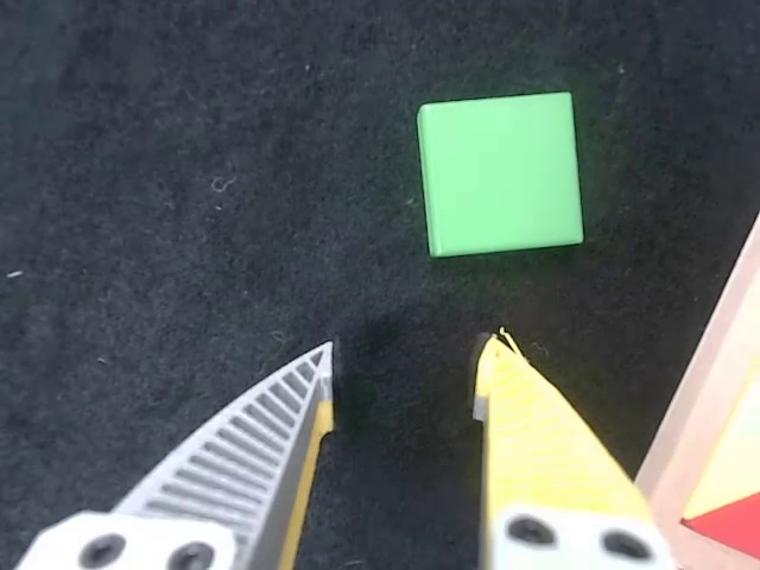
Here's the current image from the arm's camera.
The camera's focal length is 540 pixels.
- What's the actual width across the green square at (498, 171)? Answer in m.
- about 0.036 meters
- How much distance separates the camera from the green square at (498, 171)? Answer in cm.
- about 12.4 centimeters
